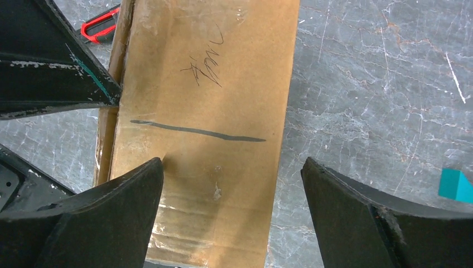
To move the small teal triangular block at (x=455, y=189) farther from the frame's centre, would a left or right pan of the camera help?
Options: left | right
left
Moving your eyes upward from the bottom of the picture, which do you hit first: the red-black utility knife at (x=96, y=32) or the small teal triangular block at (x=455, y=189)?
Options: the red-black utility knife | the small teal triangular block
the small teal triangular block
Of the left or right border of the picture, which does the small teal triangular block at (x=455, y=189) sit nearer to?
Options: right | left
right
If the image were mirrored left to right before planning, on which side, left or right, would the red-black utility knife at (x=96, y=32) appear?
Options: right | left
right
